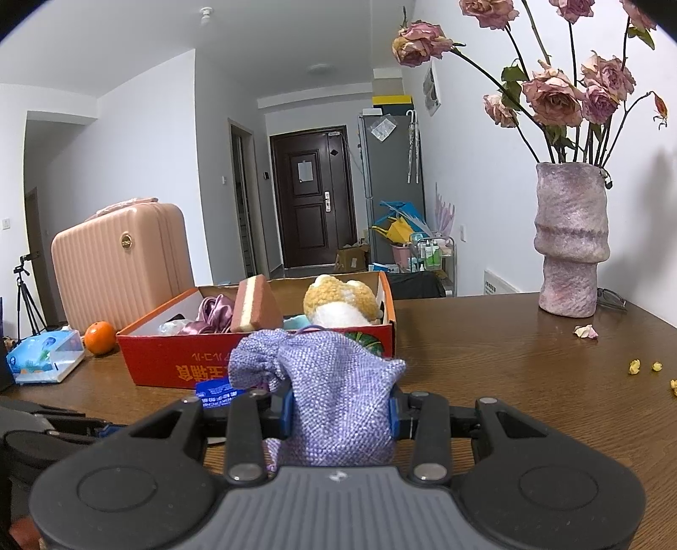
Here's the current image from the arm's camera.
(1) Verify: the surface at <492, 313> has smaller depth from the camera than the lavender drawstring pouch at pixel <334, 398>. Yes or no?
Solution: no
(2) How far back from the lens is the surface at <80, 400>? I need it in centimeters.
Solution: 29.7 centimeters
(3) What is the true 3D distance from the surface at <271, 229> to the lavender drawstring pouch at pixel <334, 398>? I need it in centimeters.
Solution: 466.0 centimeters
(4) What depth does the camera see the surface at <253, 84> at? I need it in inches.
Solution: 129.8 inches
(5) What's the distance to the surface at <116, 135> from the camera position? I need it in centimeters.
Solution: 230.8 centimeters
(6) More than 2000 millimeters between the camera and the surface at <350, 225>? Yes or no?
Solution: yes
